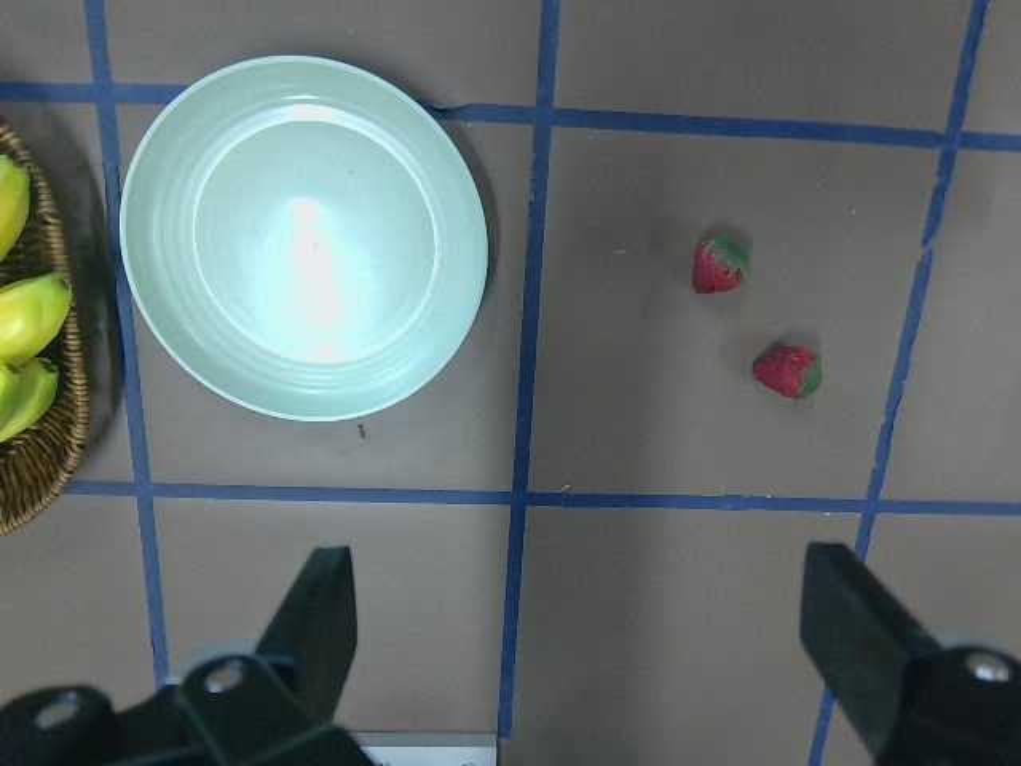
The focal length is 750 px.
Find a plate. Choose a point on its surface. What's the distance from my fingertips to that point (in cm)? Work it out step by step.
Where the fingertips would meet: at (576, 562), depth ≈ 15.9 cm
Plate: at (303, 222), depth ≈ 41.9 cm
Forward = object depth − fingertip depth = 41.9 − 15.9 = 26.0 cm
Right of the fingertips ≈ -13.4 cm
Down from the fingertips ≈ -12.7 cm
Straight-line distance = √(forward² + right² + down²) = √(26.0² + (-13.4)² + (-12.7)²) = 31.9 cm
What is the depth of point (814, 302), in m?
0.455
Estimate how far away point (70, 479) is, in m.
0.464
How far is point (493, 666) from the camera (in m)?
0.523
